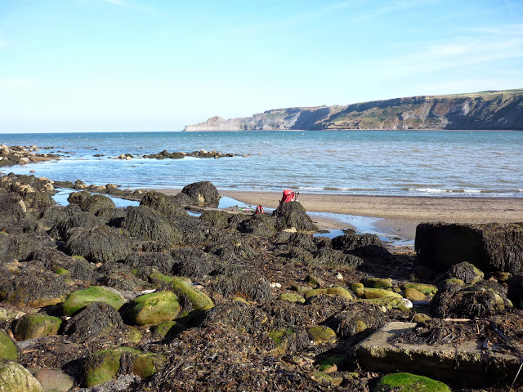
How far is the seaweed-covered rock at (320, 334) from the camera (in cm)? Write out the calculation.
Edge pixels: (307, 335), (335, 333)
Physical span ≈ 36.6 cm
Apparent span = √((335 - 307)² + (335 - 333)²) = 28 px
Focal length ≈ 460 px
Distance from the camera = focal length × physical span / apparent span = 460 × 36.6 / 28 = 601.3 cm
